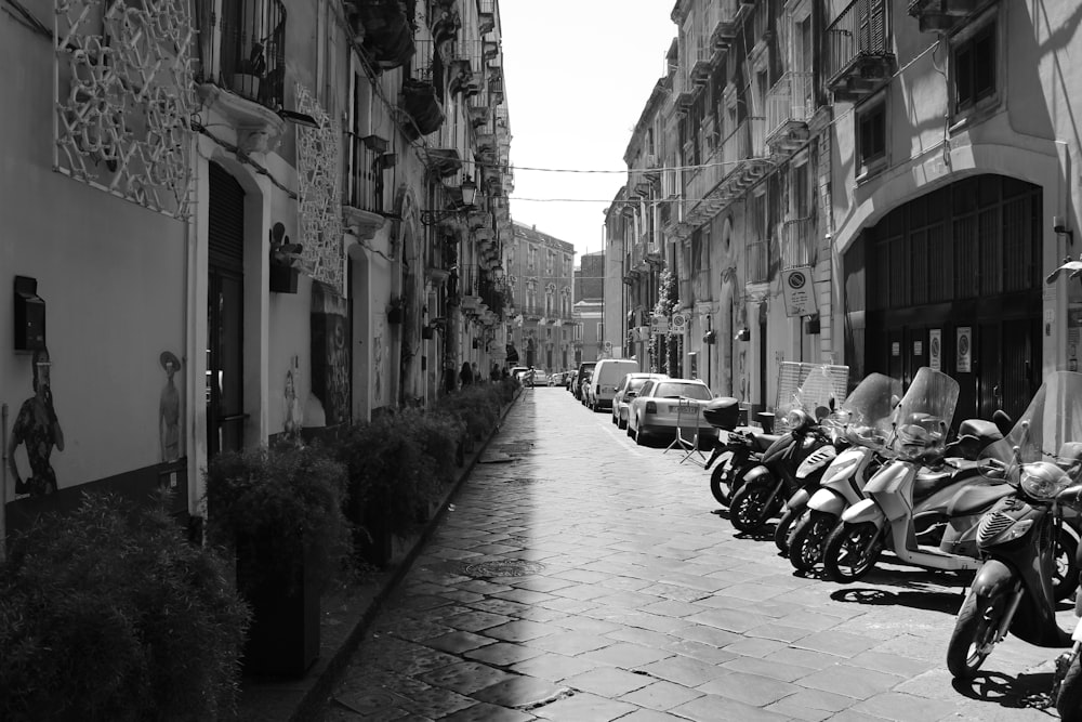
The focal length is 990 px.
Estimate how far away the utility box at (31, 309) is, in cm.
448.8
